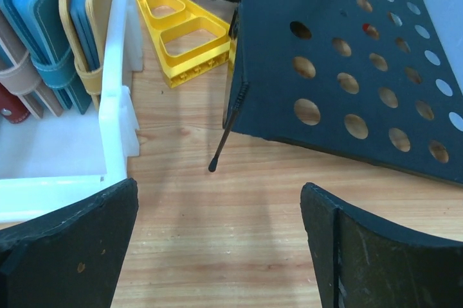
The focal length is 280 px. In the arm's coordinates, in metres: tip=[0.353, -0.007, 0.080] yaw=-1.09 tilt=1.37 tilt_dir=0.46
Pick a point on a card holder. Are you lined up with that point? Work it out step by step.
Card holder: at (33, 17)
Spot straight below the gripper: (212, 218)
Gap right in the picture ≈ -0.105 m
Gap up in the picture ≈ 0.080 m
Picture right, in the arm's axes = (cos(yaw), sin(yaw)) = (cos(-1.09), sin(-1.09)) = (0.462, -0.887)
Picture up, in the arm's axes = (-sin(yaw), cos(yaw)) = (0.887, 0.462)
Move = gap right × picture right + gap up × picture up = -0.105 × (0.462, -0.887) + 0.080 × (0.887, 0.462) = (0.022, 0.130) m
Target = tip + move = (0.353, -0.007) + (0.022, 0.130) = (0.375, 0.123) m
Distance to move = √(0.022² + 0.130²) = 0.132 m
Lined up (within 0.02 m)? 0.132 ≥ 0.02, so no
